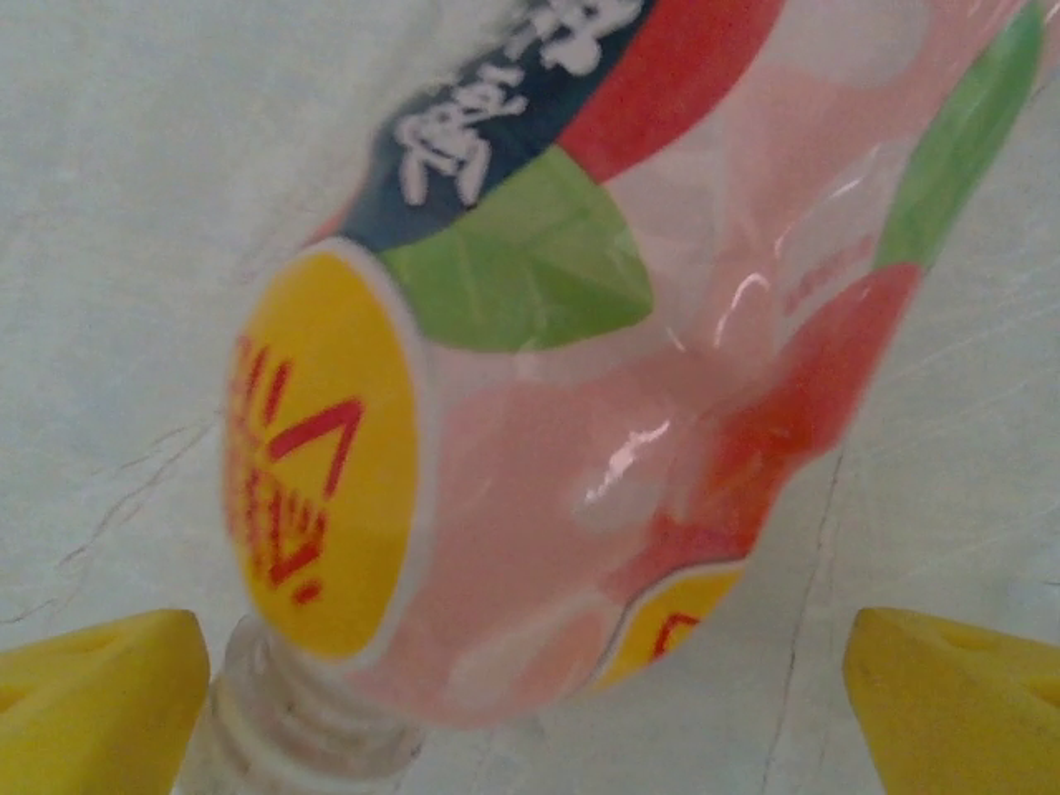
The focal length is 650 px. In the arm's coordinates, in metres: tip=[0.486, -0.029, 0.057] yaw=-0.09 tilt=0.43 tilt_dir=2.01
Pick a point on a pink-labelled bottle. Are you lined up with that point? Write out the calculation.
Pink-labelled bottle: at (613, 282)
Spot straight below the gripper: (526, 645)
Offset right in the image ≈ 0.015 m
Offset up in the image ≈ 0.049 m
Image right, in the arm's axes = (cos(yaw), sin(yaw)) = (cos(-0.09), sin(-0.09)) = (0.996, -0.090)
Image up, in the arm's axes = (-sin(yaw), cos(yaw)) = (0.090, 0.996)
Move = offset right × image right + offset up × image up = 0.015 × (0.996, -0.090) + 0.049 × (0.090, 0.996) = (0.019, 0.047) m
Target = tip + move = (0.486, -0.029) + (0.019, 0.047) = (0.505, 0.018) m
Length of the move = √(0.019² + 0.047²) = 0.051 m
Lined up (within 0.02 m)? 0.051 ≥ 0.02, so no
